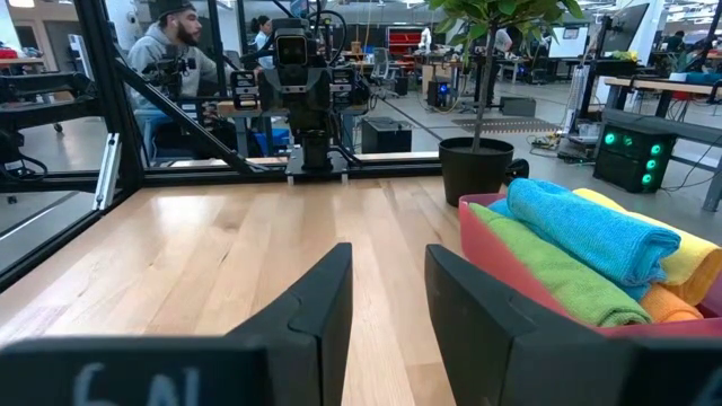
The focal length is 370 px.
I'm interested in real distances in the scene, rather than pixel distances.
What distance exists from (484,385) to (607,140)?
3466mm

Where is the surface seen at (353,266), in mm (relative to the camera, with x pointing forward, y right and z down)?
(447, -9, 76)

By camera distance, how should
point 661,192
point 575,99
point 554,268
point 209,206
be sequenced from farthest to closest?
point 575,99
point 661,192
point 209,206
point 554,268

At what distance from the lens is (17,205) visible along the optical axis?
63.0cm

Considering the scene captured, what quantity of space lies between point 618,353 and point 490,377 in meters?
0.04

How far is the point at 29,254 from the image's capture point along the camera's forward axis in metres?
0.47

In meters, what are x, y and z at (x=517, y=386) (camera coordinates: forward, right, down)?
(0.062, 0.027, 0.031)

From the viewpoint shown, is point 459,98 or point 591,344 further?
point 459,98

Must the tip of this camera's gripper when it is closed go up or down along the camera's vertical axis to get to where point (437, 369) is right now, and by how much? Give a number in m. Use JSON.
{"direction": "down", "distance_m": 0.116}

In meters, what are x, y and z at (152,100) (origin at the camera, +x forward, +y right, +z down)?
(0.651, -0.370, -0.183)

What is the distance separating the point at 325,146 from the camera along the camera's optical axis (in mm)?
721

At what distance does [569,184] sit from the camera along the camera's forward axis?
2.85 metres

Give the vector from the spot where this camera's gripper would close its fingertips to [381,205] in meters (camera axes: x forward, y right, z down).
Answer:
(0.511, 0.024, -0.015)

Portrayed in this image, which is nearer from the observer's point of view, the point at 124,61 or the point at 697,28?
the point at 124,61

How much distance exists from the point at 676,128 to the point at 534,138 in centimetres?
137.9

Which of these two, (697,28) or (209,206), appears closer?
(209,206)

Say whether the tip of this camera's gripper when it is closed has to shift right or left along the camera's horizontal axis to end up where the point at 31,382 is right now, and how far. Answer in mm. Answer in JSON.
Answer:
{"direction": "left", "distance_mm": 44}

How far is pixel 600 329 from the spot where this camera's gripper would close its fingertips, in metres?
0.23

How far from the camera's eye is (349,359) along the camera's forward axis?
1.022ft

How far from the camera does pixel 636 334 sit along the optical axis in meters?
0.26

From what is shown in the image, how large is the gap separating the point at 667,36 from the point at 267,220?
427.2cm

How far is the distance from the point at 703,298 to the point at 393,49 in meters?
4.98

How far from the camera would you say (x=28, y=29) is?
12.755ft

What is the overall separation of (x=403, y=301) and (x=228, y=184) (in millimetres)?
482

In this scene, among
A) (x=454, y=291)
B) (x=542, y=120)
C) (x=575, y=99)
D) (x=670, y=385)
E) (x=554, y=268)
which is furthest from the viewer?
(x=542, y=120)

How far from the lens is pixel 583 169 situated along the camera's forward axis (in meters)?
3.20

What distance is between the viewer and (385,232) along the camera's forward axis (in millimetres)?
526
